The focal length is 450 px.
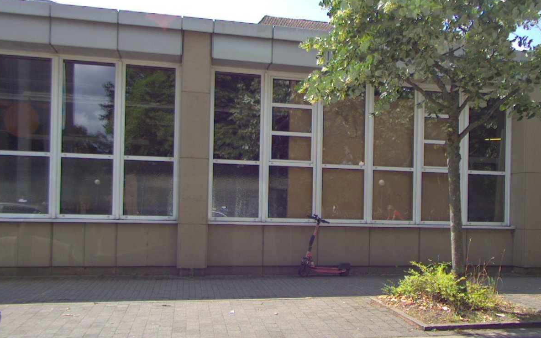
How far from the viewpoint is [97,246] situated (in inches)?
341

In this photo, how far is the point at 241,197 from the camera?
943 cm

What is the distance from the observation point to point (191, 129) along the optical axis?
8.78 m

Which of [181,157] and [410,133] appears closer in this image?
[181,157]

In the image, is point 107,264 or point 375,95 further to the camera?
point 107,264

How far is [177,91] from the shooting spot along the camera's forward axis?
8.83m

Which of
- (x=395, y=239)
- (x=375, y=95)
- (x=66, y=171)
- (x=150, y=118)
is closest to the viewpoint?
(x=375, y=95)

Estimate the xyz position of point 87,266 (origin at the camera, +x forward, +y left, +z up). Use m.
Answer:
(8.62, 3.53, -1.81)

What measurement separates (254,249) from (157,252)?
1.93 m

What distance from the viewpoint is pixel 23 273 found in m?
8.25

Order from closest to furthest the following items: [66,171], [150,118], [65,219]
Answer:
[65,219]
[66,171]
[150,118]

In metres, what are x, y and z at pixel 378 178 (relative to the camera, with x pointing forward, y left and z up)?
(10.07, -2.43, -0.20)

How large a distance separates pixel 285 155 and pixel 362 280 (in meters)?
3.01

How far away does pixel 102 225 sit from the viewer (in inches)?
341

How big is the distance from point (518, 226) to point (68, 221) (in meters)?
9.61

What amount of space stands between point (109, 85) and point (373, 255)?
642 centimetres

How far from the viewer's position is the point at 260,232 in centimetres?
927

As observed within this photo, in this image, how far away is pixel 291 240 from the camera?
9363mm

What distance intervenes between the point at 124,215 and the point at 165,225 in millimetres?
817

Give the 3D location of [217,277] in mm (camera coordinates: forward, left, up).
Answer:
(8297, 1002, -1954)

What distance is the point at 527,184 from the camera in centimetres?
1013

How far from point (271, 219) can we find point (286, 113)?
7.32ft
